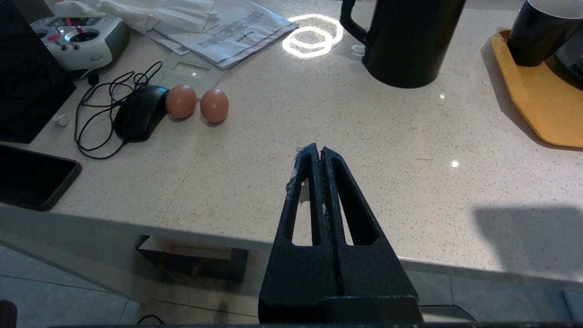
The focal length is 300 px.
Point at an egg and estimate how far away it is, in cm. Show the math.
Location: (215, 100)
Opposite edges: (214, 89), (214, 122)
Apparent size = 122 - 89 = 33 px
Physical size ≈ 5.3 cm
Depth = focal length × physical size / apparent size = 300 × 5.3 / 33 = 48.2 cm
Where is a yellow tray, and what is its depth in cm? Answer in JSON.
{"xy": [547, 99], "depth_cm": 49.3}
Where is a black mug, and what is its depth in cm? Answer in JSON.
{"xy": [549, 18], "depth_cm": 46.6}
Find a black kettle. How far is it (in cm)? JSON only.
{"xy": [406, 40], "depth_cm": 45.8}
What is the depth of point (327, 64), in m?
0.561
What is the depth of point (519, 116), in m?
0.473
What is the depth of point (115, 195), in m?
0.407
